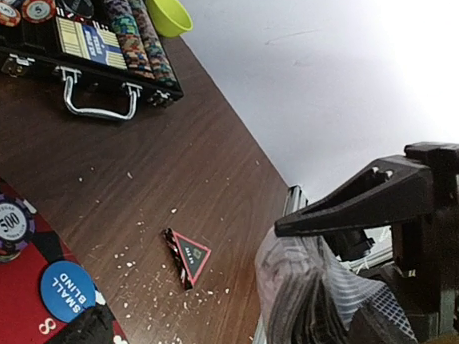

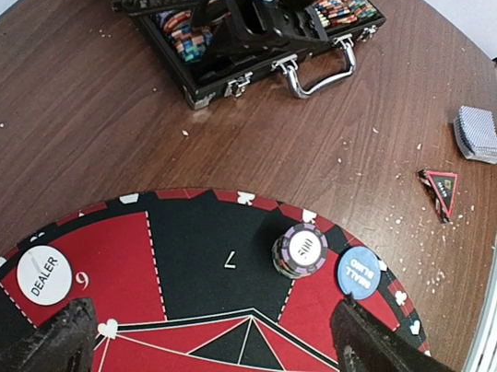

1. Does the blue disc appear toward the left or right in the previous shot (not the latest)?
Left
